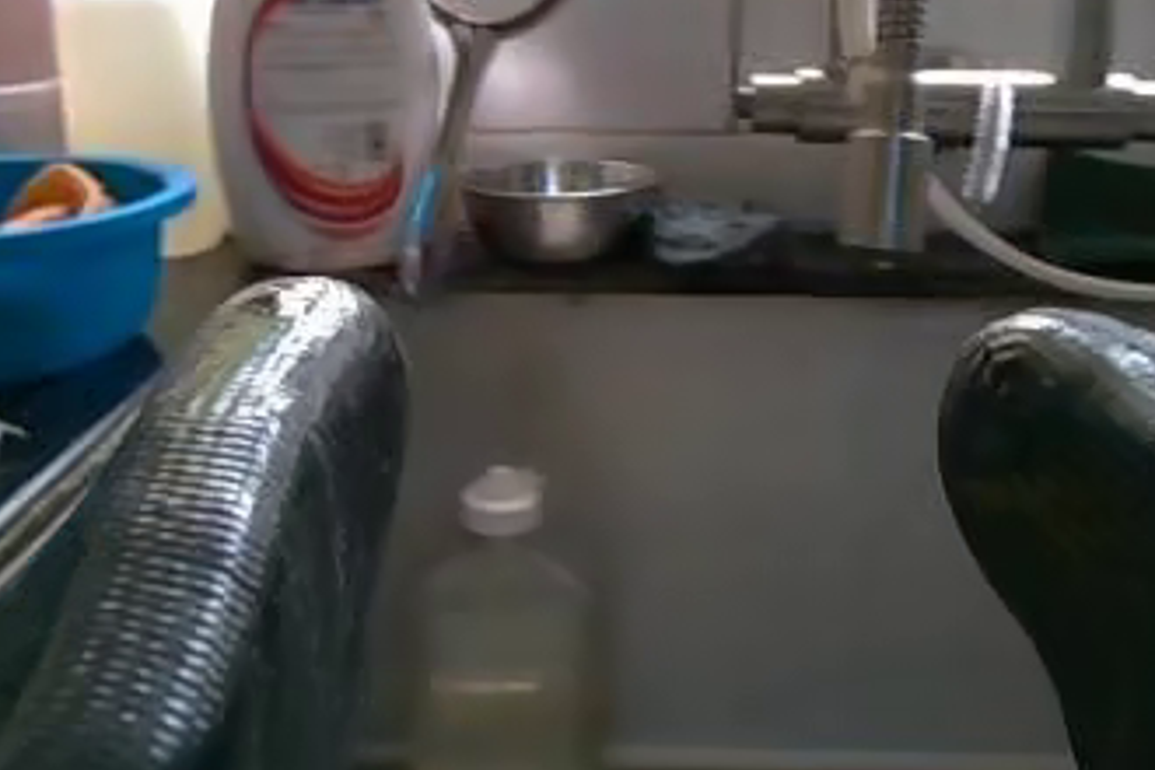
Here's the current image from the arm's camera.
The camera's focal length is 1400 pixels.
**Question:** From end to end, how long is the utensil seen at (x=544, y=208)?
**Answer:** 7 cm

